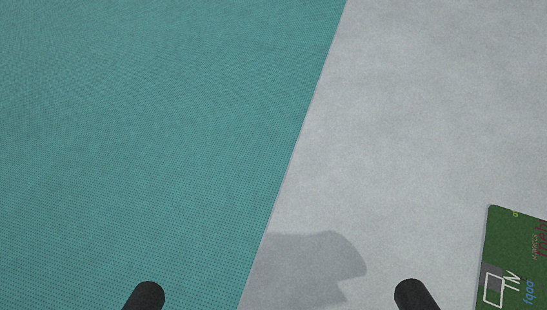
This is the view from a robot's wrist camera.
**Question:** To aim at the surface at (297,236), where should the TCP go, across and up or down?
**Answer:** 11 mm to the right, 1 mm up.

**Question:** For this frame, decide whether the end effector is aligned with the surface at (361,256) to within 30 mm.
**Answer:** No.

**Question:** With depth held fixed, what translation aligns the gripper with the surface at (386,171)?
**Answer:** 69 mm to the right, 29 mm up.

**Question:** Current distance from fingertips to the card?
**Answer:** 119 mm.

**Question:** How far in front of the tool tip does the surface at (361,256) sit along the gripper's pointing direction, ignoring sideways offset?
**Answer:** 32 mm.

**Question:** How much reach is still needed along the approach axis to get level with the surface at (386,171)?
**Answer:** 77 mm.

